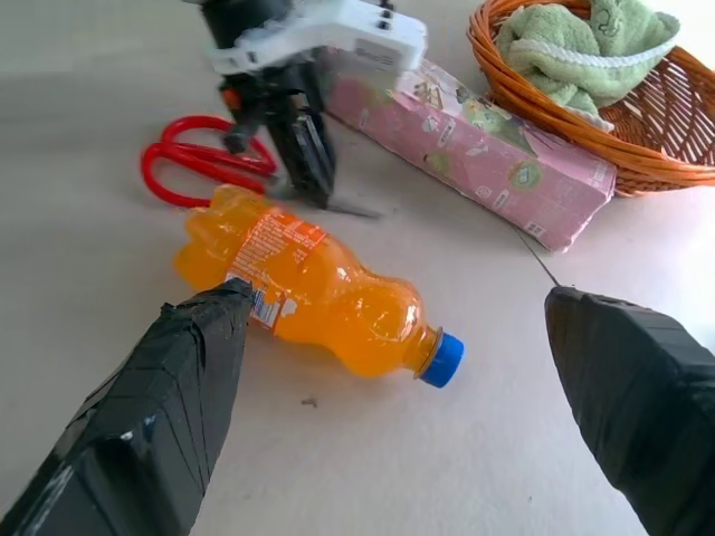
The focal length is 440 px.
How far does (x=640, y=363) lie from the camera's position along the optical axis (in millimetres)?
69

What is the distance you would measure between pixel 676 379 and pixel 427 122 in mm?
299

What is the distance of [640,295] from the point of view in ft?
1.12

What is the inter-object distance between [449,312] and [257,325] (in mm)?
123

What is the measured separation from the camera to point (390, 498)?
0.696ft

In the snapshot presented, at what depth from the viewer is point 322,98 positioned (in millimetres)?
277

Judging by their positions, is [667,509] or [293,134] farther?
[293,134]

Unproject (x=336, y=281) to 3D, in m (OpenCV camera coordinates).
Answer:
(-0.007, 0.006, 0.215)

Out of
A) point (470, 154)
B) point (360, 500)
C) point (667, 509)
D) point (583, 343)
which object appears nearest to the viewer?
point (667, 509)

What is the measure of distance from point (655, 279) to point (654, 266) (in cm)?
1.6

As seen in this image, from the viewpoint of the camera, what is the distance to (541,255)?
0.34m

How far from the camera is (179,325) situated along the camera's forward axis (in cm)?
7.3

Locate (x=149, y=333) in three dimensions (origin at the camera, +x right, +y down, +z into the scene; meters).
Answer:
(-0.033, 0.010, 0.072)

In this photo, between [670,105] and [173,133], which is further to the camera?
[670,105]

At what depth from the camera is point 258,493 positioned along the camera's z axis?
20.0cm

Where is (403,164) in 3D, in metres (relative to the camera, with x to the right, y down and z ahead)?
(0.044, -0.087, 0.363)

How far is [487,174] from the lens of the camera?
34.0 centimetres

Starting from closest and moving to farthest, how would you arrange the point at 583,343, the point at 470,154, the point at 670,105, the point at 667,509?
the point at 667,509
the point at 583,343
the point at 470,154
the point at 670,105

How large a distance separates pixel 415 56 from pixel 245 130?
10.5 cm

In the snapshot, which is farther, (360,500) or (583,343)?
(360,500)

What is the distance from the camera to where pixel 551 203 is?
334mm

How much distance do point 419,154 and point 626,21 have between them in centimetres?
28.7

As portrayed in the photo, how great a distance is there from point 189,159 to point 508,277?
241 mm
